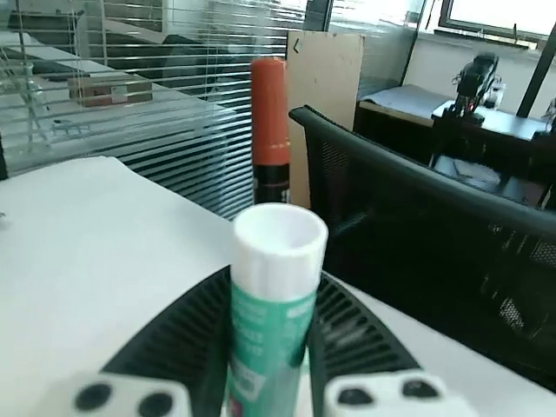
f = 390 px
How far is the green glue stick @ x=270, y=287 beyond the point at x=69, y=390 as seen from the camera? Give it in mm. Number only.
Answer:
26
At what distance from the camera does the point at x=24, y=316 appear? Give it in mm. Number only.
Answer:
396
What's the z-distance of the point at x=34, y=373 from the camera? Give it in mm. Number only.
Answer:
344
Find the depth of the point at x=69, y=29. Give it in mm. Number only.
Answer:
668
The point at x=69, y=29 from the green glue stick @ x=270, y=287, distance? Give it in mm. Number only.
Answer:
750
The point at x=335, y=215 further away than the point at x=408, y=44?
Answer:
no
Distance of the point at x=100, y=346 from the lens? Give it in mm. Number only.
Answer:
380
